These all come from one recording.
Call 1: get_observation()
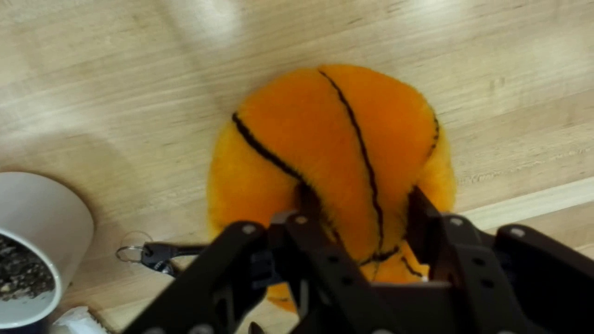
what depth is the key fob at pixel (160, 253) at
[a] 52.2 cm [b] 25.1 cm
[b] 25.1 cm
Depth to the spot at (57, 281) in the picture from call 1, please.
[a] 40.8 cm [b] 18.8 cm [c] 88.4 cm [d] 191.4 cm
[b] 18.8 cm
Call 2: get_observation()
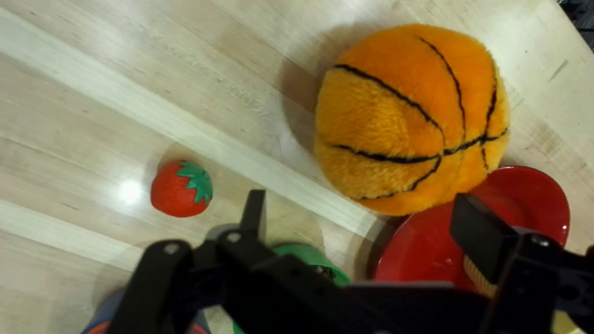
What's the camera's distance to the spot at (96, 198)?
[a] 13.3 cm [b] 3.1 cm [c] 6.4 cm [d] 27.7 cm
[d] 27.7 cm
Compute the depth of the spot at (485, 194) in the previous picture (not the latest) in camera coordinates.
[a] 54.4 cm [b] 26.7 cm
[b] 26.7 cm
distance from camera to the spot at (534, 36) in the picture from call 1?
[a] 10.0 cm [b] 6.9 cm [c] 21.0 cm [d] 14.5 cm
[c] 21.0 cm
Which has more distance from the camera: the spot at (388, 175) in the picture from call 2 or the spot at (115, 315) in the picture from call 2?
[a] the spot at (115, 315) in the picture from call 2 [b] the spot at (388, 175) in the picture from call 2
[b] the spot at (388, 175) in the picture from call 2
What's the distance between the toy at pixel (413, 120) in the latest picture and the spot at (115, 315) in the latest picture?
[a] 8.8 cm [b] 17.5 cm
[b] 17.5 cm
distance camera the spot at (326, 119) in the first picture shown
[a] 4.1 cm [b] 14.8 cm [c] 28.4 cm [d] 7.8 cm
[b] 14.8 cm
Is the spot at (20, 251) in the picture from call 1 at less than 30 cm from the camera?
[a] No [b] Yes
[b] Yes
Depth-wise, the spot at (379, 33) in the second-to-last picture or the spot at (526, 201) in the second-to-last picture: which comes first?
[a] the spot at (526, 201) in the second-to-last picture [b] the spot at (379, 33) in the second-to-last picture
[b] the spot at (379, 33) in the second-to-last picture
